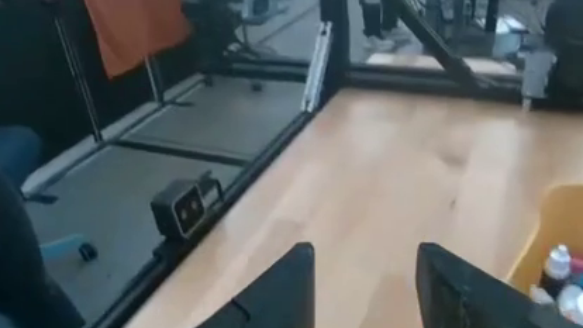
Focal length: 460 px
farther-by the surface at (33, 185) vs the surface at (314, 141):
1.65 m.
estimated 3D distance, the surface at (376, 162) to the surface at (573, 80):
0.32 m.
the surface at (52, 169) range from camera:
2.44 m.
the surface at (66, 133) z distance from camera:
2.55 m.
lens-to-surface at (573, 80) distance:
0.64 m.
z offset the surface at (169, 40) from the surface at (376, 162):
2.53 m.
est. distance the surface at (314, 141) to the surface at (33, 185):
2.10 m.
